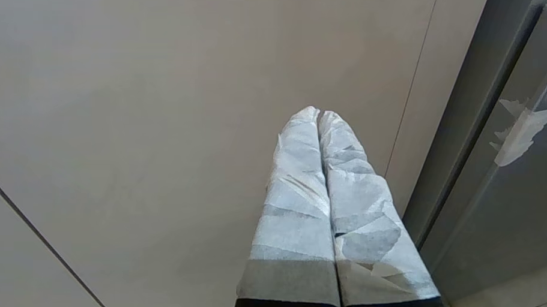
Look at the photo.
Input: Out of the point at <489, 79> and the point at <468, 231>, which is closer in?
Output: The point at <489, 79>
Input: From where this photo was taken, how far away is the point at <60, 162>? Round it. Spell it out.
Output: Thirty-seven centimetres
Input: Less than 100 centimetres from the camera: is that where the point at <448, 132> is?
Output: Yes
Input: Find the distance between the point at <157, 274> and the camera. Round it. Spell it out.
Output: Fifty-six centimetres
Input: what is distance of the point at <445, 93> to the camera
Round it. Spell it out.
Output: Forty-nine centimetres
